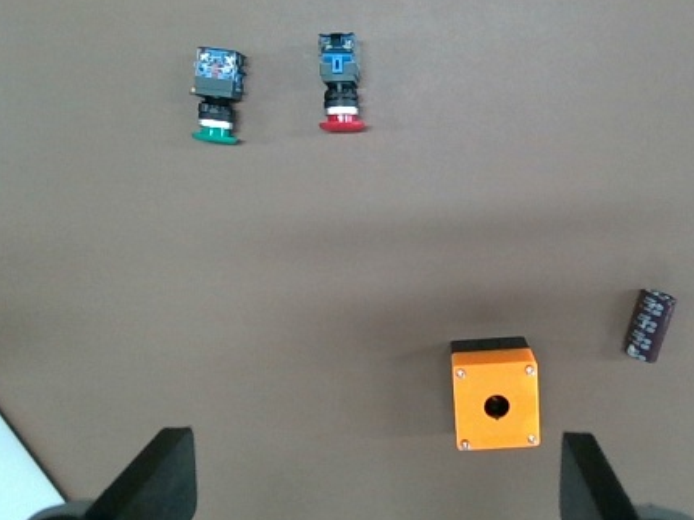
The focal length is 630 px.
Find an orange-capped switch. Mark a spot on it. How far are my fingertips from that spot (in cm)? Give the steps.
Where the fingertips would meet: at (384, 448), depth ~ 16.4 cm
Orange-capped switch: at (494, 370), depth ~ 53.0 cm
Ahead = object depth - fingertip depth = 53.0 - 16.4 = 36.6 cm
Right of the fingertips ~ 6.9 cm
Down from the fingertips ~ 6.7 cm
Straight-line distance = sqrt(ahead**2 + right**2 + down**2) = sqrt(36.6**2 + 6.9**2 + 6.7**2) = 37.8 cm
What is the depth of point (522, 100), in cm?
55.2
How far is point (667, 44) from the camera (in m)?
0.54
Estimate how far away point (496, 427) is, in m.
0.54
